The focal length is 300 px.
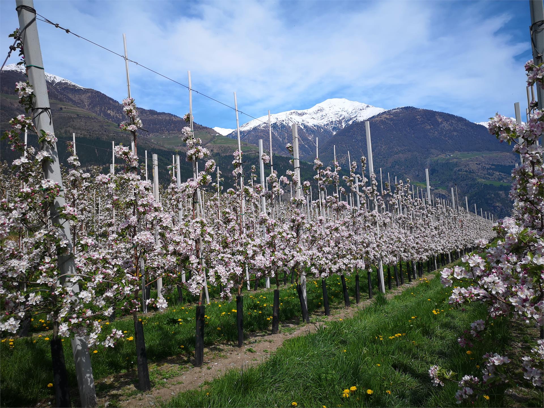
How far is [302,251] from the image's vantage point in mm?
10094

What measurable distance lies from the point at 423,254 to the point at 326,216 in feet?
26.6

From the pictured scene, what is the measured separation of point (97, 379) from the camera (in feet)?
20.5

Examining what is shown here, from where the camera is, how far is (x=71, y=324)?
448 cm

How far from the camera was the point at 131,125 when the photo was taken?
6734 mm

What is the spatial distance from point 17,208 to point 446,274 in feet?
20.6

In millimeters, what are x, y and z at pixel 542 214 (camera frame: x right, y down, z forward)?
(3393, 126, 3707)

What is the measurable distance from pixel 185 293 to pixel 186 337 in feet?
22.0

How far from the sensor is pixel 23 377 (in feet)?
18.4

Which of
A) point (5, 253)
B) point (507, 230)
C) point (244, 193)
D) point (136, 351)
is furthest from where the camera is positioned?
point (244, 193)

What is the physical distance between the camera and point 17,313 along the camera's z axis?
419cm

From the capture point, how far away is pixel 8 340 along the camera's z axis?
7379 millimetres

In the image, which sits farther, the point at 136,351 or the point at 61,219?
the point at 136,351

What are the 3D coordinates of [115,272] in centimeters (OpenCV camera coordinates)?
(-320, 141, 605)

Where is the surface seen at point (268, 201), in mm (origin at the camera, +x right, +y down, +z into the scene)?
(-319, -291, 28922)

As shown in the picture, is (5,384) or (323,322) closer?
(5,384)

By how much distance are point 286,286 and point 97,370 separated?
1173 centimetres

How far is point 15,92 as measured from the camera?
4.90 m

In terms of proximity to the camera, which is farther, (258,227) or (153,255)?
(258,227)

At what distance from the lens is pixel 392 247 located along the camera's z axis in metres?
17.7

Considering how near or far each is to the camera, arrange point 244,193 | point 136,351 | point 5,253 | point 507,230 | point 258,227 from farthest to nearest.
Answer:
point 258,227
point 244,193
point 136,351
point 5,253
point 507,230

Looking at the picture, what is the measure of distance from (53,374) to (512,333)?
9.18 metres

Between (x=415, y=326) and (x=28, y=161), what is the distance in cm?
902
